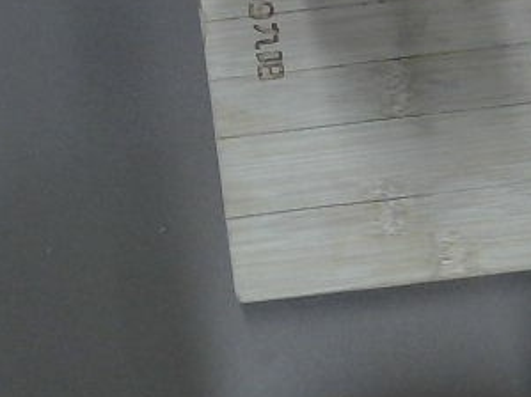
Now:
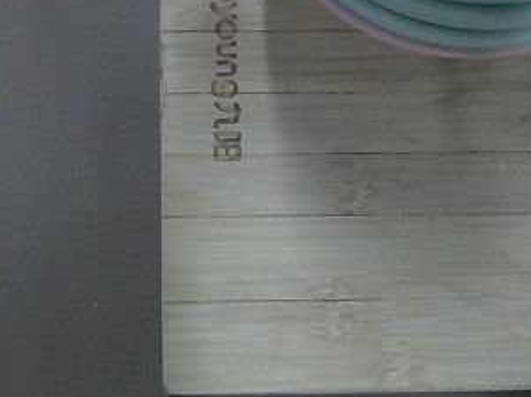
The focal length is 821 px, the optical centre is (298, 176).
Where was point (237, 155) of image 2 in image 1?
[280, 72]
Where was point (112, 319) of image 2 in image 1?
[180, 240]
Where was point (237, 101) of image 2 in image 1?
[274, 22]
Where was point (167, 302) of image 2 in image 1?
[231, 217]
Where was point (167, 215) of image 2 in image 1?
[222, 136]
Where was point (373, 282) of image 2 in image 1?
[421, 179]
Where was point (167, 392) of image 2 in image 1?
[241, 301]
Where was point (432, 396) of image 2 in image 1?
[485, 280]
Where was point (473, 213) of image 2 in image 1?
[509, 104]
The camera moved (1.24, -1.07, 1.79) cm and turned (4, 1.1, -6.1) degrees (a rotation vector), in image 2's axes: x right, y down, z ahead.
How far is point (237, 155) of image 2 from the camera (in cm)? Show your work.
Match in image 1: (280, 72)
Lens distortion: small
Without the rotation = (280, 72) rotated by (-4, -1.1, 6.1) degrees = (272, 128)
Disparity in x = 272 - 237 = 35 px
Pixels from centre = 272 - 298 = -26 px
Depth = (focal length * move right - pixels from centre * move ahead) / disparity = (821 * 1.24 - (-26) * 1.79) / 35 = (1018.04 - (-46.54)) / 35 = 1064.58 / 35 = 30.4 cm
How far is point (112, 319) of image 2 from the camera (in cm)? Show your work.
Match in image 1: (180, 240)
Lens distortion: small
Without the rotation = (180, 240) rotated by (-4, -1.1, 6.1) degrees = (154, 284)
Disparity in x = 154 - 112 = 42 px
Pixels from centre = 154 - 298 = -144 px
Depth = (focal length * move right - pixels from centre * move ahead) / disparity = (821 * 1.24 - (-144) * 1.79) / 42 = (1018.04 - (-257.76)) / 42 = 1275.8 / 42 = 30.4 cm
